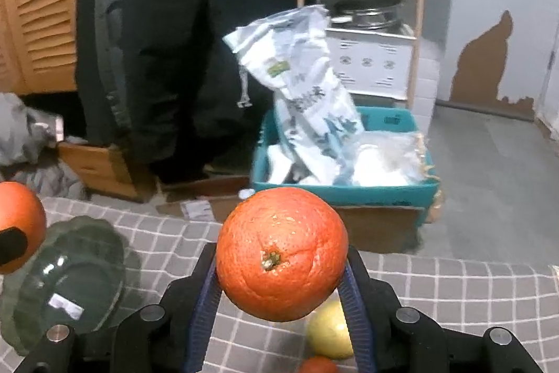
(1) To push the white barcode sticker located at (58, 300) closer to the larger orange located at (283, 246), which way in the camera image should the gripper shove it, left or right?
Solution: right
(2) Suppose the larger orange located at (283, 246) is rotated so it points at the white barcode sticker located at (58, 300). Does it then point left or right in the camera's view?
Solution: left
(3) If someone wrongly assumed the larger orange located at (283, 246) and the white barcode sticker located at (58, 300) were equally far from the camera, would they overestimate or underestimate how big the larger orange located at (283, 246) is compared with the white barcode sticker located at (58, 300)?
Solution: overestimate
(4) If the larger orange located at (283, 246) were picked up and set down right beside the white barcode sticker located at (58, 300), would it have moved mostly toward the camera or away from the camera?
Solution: away from the camera
